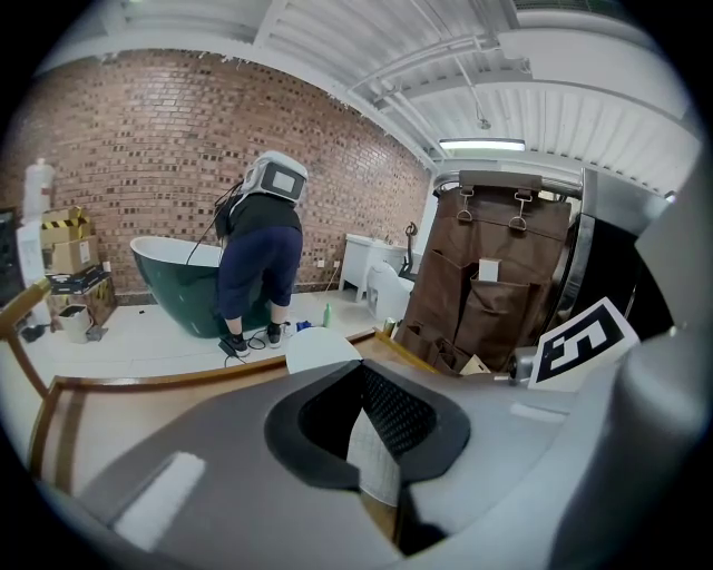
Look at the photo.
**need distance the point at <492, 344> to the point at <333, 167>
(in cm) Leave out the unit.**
214

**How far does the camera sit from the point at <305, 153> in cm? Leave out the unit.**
148

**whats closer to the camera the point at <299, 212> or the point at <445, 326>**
point at <445, 326>

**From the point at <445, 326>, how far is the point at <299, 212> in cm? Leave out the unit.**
181

